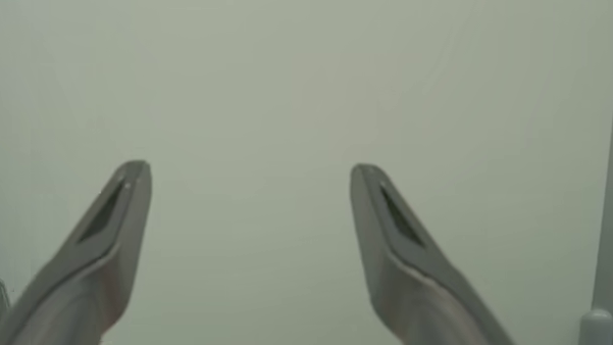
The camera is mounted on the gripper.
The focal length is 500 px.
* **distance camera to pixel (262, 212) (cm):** 74.4
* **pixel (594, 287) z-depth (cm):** 71.3
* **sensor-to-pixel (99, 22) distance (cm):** 67.8
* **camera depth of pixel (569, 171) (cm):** 66.8
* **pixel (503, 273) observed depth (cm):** 72.4
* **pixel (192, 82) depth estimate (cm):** 69.1
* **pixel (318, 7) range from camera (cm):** 63.8
